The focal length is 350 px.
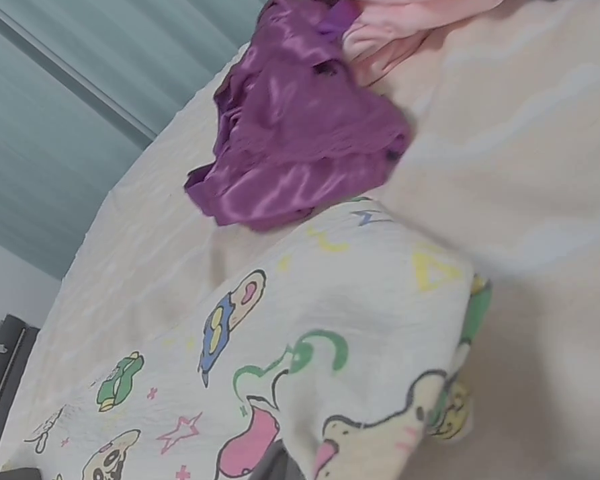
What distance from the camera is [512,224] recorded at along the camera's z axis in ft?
0.416

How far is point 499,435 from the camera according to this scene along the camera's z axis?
0.091m

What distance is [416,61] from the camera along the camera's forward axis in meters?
0.247

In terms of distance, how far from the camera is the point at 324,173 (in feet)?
0.657

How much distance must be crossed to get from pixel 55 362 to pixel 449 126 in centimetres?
74.9

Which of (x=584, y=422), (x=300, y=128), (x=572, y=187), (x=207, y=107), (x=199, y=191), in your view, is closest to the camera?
(x=584, y=422)

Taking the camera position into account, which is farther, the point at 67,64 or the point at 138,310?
the point at 67,64

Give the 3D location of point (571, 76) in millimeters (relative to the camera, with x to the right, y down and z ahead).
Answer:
(138, -85, 140)

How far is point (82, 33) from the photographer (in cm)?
124.1

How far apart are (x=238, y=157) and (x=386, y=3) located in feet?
0.518

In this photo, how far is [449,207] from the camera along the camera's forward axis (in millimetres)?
153

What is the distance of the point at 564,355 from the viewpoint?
0.089 metres

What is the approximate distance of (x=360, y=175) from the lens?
0.191 meters

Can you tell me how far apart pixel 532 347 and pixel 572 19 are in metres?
0.204

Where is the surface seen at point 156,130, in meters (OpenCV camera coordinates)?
(-0.701, -0.535, 1.599)

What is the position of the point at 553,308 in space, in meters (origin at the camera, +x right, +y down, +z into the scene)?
(0.085, 0.022, 0.099)

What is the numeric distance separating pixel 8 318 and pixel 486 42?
285.3 centimetres

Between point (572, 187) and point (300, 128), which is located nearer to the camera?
point (572, 187)

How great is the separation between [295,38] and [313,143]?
10.6cm

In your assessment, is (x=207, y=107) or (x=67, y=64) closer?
(x=207, y=107)

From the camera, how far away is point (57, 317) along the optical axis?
809 millimetres

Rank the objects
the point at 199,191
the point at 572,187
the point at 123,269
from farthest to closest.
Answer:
the point at 123,269
the point at 199,191
the point at 572,187

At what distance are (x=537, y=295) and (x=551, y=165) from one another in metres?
0.061
